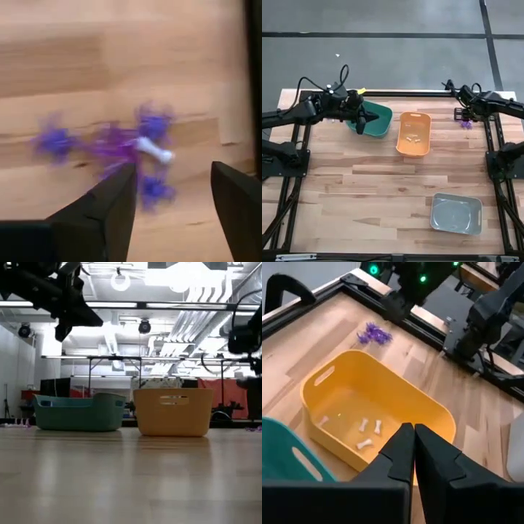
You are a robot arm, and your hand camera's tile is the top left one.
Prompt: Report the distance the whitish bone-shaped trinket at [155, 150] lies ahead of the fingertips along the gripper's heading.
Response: 1.8 inches

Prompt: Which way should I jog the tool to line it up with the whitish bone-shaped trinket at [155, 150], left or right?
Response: Left

